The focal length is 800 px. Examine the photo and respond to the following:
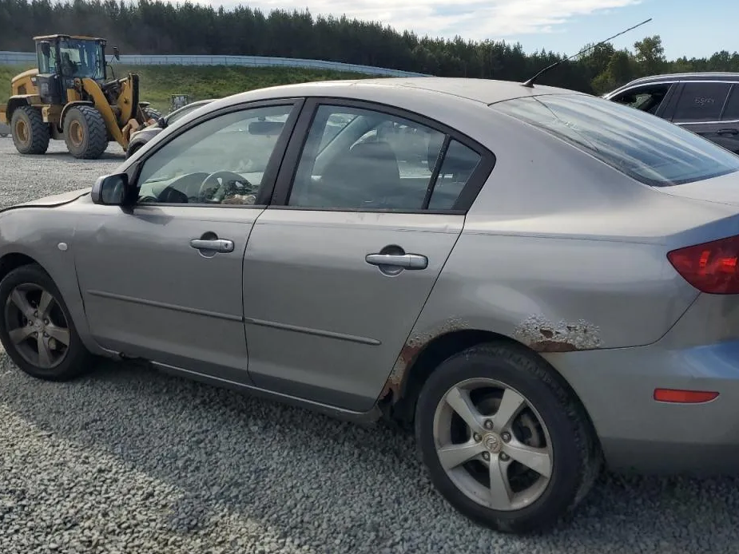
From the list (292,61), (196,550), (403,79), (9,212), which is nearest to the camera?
(196,550)

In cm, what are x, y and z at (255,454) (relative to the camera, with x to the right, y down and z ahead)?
(-51, 80, 359)

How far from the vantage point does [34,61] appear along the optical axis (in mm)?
53913

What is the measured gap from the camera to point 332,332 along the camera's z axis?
3.20 m

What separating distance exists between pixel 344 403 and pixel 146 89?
51675 mm

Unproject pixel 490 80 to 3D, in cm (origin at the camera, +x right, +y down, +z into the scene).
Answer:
(58, -94, 383)

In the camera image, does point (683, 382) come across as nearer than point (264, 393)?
Yes

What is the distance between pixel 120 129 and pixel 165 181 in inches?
678

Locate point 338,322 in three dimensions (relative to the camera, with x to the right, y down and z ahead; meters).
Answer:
(-0.12, 0.18, 3.17)

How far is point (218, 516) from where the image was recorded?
3.08m

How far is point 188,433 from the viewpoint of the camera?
12.6 ft

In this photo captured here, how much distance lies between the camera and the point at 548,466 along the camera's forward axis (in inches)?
106

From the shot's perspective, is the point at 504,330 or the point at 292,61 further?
the point at 292,61

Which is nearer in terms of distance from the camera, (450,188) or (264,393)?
(450,188)

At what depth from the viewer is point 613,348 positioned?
8.23ft

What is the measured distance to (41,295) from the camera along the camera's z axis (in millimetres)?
4483

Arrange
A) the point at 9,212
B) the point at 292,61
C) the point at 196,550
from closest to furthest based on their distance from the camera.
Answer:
the point at 196,550 < the point at 9,212 < the point at 292,61

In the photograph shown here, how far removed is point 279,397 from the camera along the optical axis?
3519 mm

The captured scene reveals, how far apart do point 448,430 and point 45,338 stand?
2.58 m

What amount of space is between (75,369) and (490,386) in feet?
8.46

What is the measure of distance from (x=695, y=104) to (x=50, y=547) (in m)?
8.43

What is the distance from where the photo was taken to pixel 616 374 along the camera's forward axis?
251cm

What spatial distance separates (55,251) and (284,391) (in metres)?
1.60
